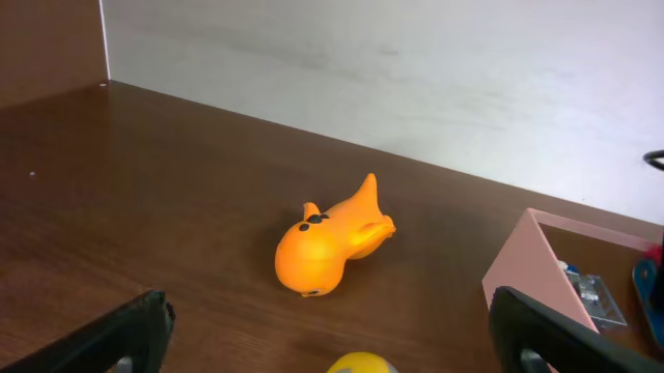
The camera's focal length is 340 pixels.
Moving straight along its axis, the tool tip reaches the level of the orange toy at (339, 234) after 7.1 inches.
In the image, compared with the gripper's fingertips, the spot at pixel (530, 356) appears lower.
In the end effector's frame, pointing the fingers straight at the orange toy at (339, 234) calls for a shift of 0.2 inches to the right and 3.8 inches down.
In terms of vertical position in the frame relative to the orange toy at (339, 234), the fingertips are further down.
